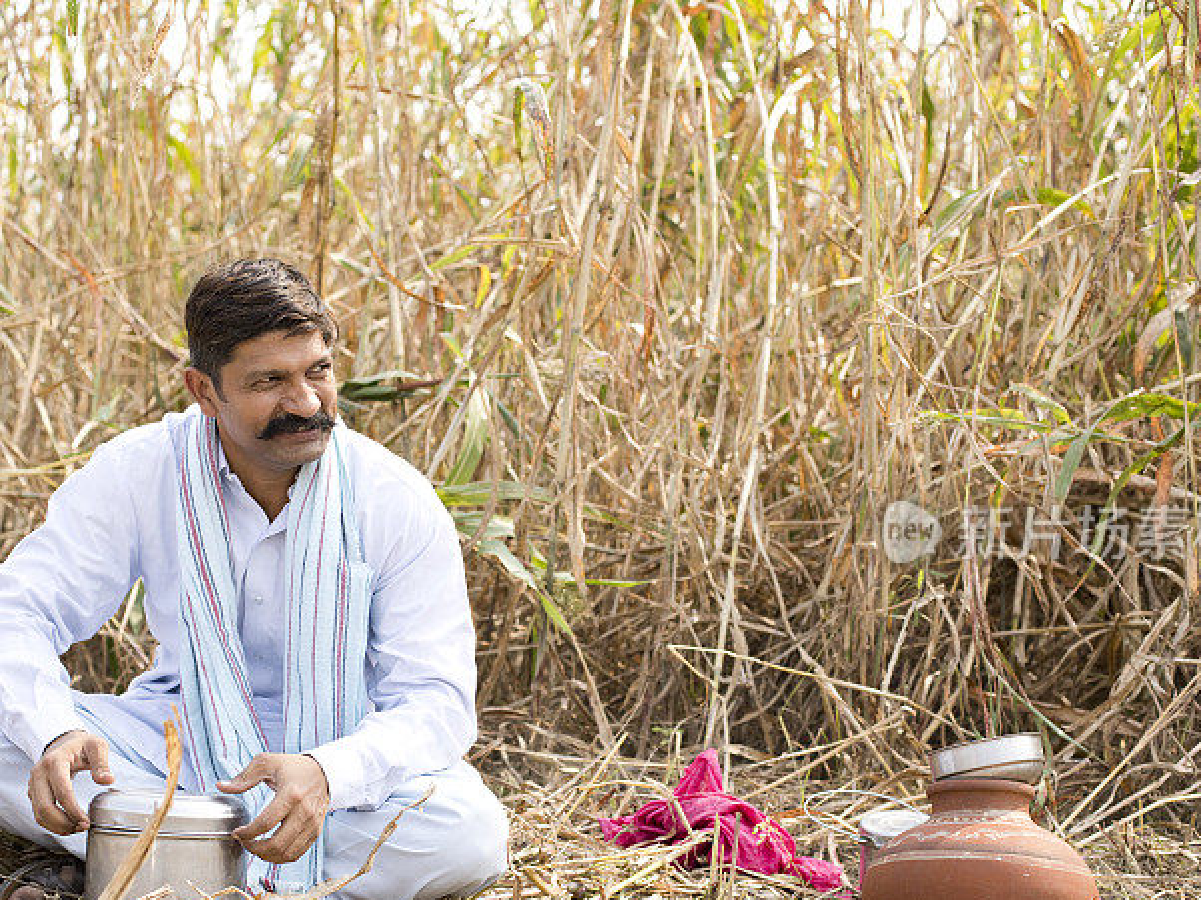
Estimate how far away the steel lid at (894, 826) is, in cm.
244.7
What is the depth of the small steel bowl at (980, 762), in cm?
221.1
